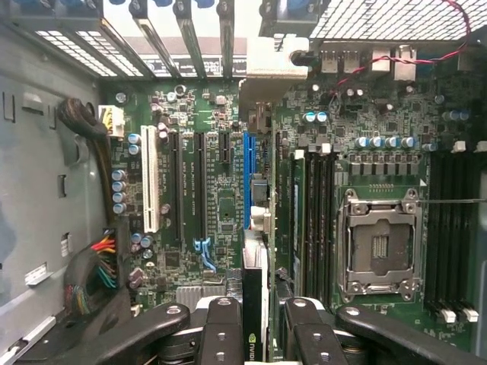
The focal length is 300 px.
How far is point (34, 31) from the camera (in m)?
0.15
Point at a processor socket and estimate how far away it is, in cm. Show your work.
Pixel: (377, 244)
Endpoints: (379, 201), (379, 293)
Size in the image = 293 - 201 = 92 px
True size: about 8.3 cm
Depth = focal length * true size / size in the image = 300 * 8.3 / 92 = 27.1 cm
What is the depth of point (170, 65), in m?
0.21
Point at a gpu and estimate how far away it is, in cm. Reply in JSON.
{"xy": [255, 304], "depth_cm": 12.4}
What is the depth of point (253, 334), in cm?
12.2
